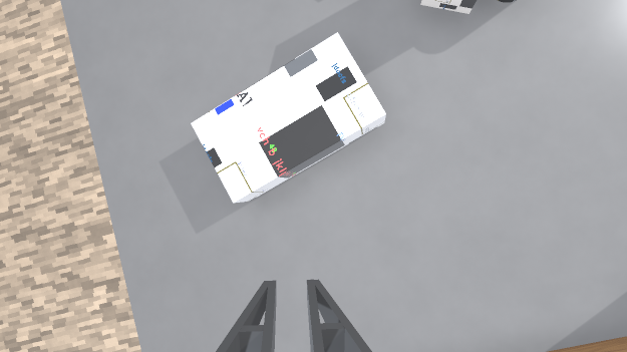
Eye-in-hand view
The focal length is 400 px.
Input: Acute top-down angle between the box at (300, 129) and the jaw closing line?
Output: Approximately 28°
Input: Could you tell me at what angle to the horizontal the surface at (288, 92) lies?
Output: Approximately 0°
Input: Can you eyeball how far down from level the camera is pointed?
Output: Approximately 82°
